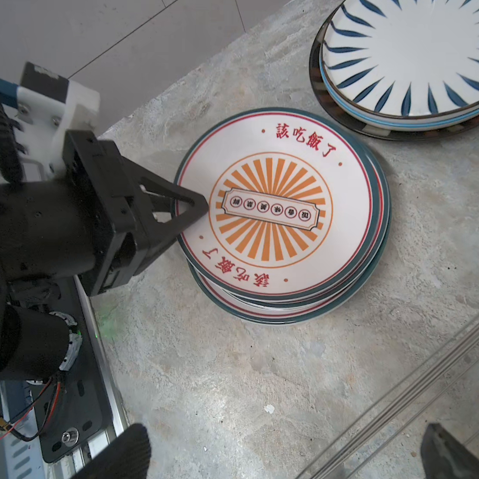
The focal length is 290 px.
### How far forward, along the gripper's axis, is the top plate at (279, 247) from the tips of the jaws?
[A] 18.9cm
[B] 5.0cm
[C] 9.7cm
A

